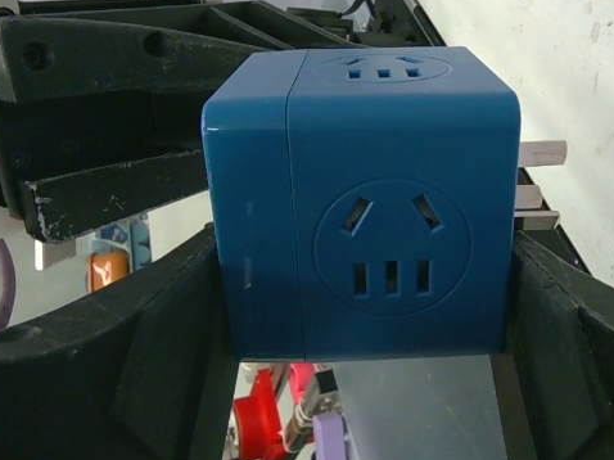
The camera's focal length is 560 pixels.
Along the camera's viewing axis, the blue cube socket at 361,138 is 10.1cm out.
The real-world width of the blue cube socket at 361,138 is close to 5.7cm.
